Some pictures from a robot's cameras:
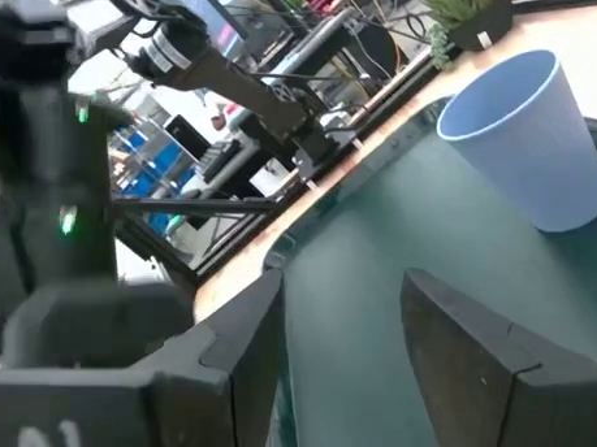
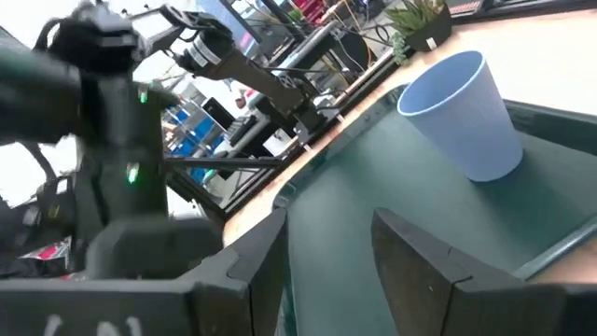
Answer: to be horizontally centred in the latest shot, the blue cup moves left.
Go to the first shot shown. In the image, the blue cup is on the right.
